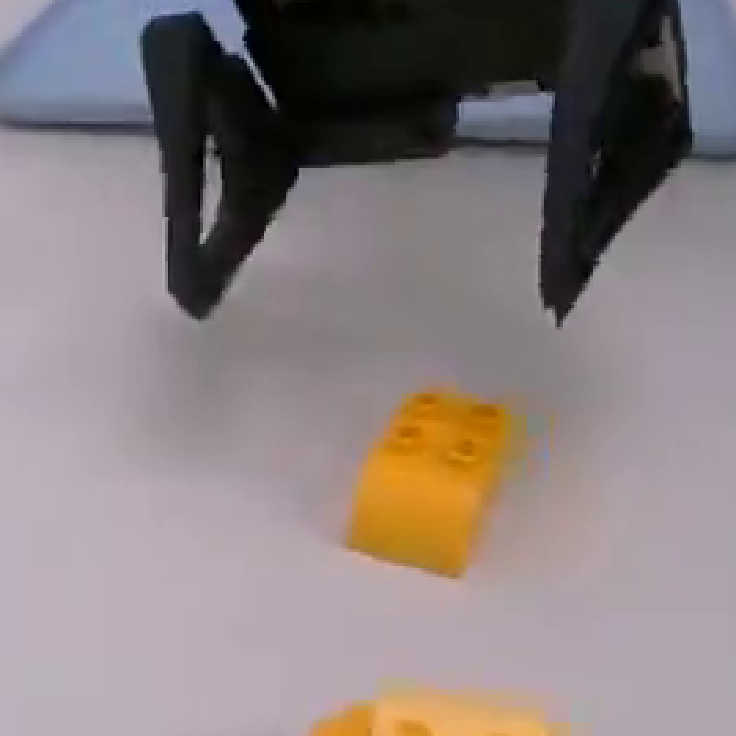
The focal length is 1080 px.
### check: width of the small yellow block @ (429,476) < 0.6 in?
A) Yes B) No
B

